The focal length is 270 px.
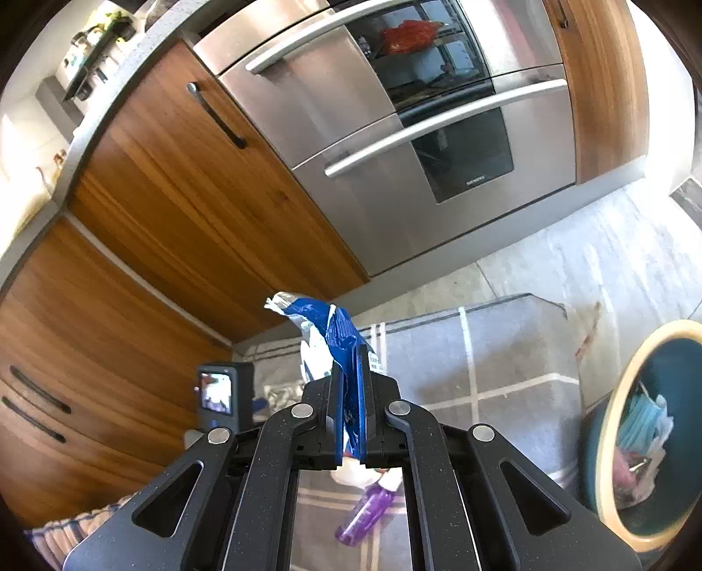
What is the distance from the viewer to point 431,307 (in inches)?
25.12

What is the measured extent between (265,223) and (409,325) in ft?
1.06

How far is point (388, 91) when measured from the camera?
0.33 metres

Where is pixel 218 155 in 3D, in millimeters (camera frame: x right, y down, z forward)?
(-221, -224, 369)

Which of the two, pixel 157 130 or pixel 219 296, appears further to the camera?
pixel 219 296

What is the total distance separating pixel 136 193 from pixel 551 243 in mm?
940

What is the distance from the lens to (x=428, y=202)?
1.623 feet

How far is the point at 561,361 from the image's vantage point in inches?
9.80

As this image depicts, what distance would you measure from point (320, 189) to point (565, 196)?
0.60 meters

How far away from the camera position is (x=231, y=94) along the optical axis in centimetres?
30.0

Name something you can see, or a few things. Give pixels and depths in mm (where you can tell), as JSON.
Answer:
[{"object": "steel oven", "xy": [417, 145]}, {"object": "purple bottle", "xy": [364, 514], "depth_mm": 219}, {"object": "blue face mask", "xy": [643, 424]}]

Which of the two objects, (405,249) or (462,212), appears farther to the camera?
(405,249)

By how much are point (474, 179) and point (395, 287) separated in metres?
0.33

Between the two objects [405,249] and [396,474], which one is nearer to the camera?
[396,474]

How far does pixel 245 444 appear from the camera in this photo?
0.07 m

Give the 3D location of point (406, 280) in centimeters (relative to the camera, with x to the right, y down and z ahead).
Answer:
(13.3, -2.6, 65.5)

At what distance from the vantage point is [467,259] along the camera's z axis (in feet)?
2.06

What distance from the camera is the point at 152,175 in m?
0.36
